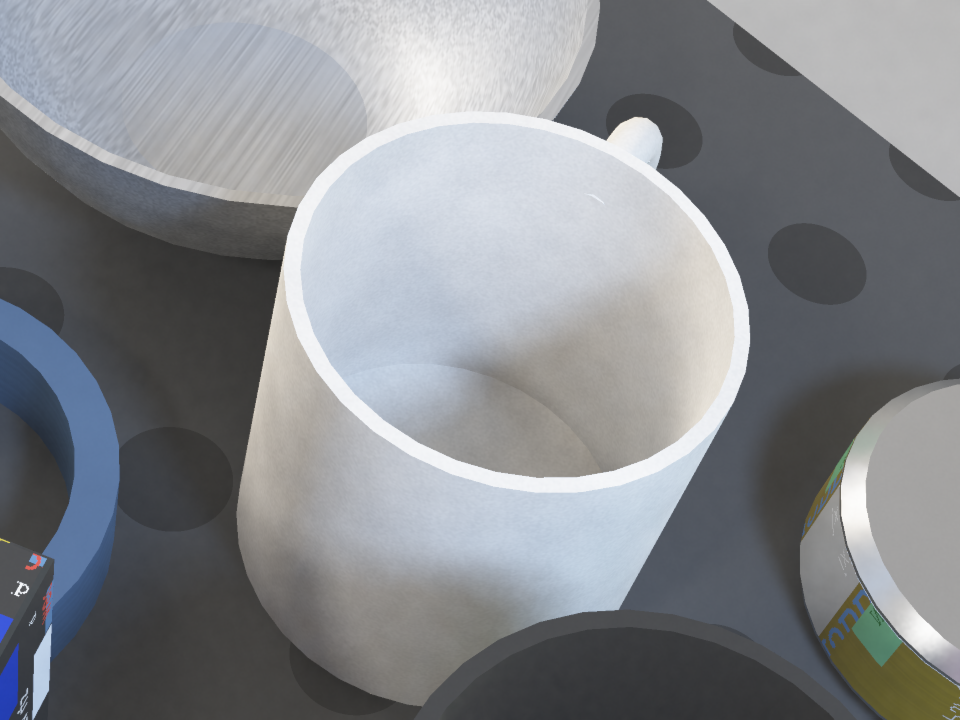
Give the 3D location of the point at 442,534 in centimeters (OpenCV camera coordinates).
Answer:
(-0.7, 3.1, 33.5)

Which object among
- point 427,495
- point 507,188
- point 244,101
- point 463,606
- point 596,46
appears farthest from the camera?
point 596,46

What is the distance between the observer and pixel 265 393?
361 mm

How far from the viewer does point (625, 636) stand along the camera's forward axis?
28.9 centimetres

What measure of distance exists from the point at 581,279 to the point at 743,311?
5.4cm

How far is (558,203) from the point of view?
1.267ft

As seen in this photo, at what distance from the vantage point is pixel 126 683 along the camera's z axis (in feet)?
1.241

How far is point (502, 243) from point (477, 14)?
10.0cm

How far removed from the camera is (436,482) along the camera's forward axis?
0.323 metres

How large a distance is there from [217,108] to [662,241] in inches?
5.64

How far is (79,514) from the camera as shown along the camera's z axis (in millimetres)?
371

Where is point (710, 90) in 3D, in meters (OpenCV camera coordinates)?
(0.063, -0.074, 0.513)

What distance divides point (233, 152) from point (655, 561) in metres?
0.144

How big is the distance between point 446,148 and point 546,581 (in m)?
0.089

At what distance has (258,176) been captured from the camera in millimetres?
458

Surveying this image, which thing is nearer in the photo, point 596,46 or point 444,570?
point 444,570

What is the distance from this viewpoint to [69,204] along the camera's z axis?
17.55 inches

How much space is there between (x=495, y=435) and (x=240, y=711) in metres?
0.089

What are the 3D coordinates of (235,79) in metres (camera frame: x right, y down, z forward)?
(-0.062, -0.071, 0.475)

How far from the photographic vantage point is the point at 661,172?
1.613ft

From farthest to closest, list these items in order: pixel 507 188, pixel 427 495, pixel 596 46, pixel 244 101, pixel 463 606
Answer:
pixel 596 46 → pixel 244 101 → pixel 507 188 → pixel 463 606 → pixel 427 495

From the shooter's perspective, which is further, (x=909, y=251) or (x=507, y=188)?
(x=909, y=251)
